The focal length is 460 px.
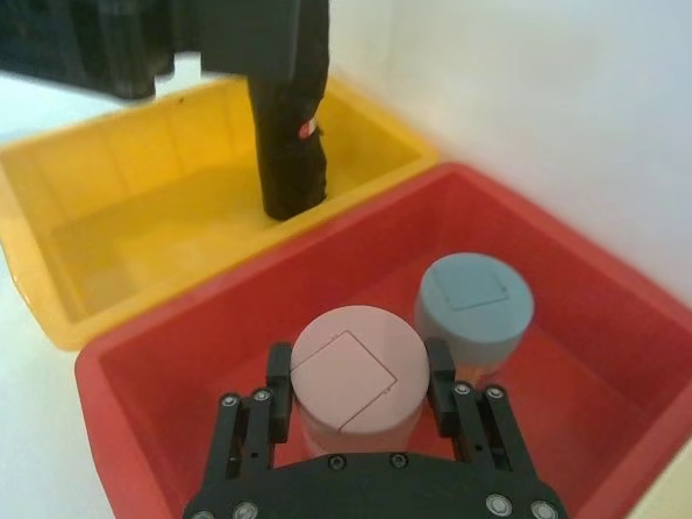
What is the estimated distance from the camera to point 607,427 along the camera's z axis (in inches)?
9.86

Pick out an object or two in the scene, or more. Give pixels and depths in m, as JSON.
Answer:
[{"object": "grey-blue cylinder", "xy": [473, 304], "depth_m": 0.203}, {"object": "pink cylinder", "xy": [359, 369], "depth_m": 0.172}]

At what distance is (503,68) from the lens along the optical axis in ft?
0.86

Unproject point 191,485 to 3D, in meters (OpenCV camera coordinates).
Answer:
(-0.076, 0.111, 0.224)

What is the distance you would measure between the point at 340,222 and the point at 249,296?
2.50 inches

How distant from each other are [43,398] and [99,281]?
83 millimetres

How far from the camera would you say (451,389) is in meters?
0.16

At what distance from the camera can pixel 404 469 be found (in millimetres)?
110

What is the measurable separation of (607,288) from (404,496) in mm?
188

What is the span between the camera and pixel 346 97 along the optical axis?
1.129 ft

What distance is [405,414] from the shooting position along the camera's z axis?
0.16m

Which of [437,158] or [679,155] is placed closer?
[679,155]

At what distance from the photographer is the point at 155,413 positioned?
23.7 cm

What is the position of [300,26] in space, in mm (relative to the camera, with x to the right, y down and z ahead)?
(-24, -122, 238)

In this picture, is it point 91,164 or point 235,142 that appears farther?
point 235,142

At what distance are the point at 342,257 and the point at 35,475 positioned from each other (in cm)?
19.5

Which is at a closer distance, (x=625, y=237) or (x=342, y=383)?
(x=342, y=383)

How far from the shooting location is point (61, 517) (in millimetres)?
216
